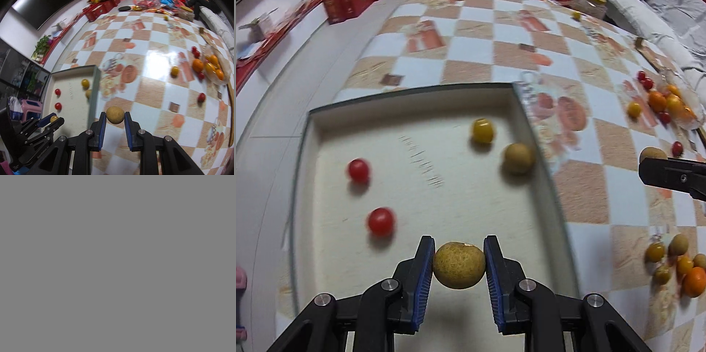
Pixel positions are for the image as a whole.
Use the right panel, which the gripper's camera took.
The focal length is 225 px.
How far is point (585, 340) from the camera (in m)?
0.051
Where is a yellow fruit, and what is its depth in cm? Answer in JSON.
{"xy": [481, 130], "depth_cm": 19.5}
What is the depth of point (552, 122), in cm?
22.8
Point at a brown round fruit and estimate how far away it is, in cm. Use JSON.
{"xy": [459, 264], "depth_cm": 10.1}
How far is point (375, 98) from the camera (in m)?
0.190
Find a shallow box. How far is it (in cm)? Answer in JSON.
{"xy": [406, 98], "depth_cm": 19.9}
